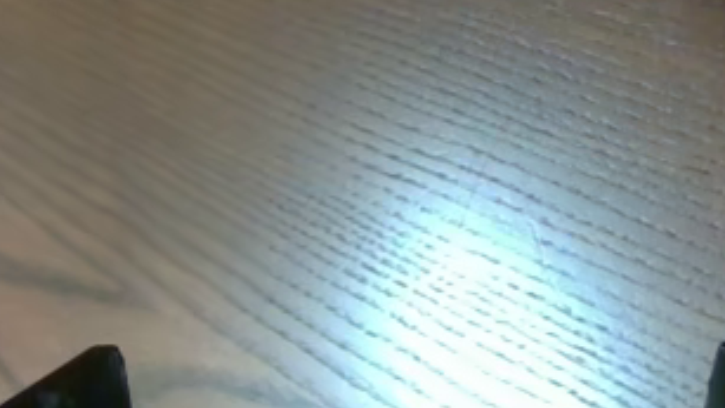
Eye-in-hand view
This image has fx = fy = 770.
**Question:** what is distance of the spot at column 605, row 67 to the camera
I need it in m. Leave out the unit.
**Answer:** 0.186

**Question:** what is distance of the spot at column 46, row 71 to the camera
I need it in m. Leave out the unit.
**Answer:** 0.278

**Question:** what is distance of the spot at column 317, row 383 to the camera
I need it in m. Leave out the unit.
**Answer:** 0.250

